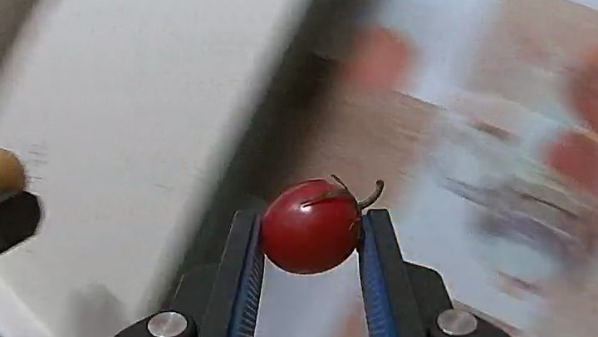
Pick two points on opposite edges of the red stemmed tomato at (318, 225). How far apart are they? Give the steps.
Real size: about 2.3 cm
Edge pixels: (262, 220), (360, 229)
Size in pixels = sqrt((360 - 262)^2 + (229 - 220)^2) = 98 px
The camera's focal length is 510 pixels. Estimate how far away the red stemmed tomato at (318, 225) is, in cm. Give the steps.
Depth = focal length * real size / size in pixels = 510 * 2.3 / 98 = 12.0 cm
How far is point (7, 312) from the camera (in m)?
0.220
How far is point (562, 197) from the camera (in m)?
0.169
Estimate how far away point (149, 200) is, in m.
0.220
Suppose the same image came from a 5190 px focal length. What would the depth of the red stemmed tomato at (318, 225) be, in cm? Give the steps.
Depth = focal length * real size / size in pixels = 5190 * 2.3 / 98 = 121.8 cm
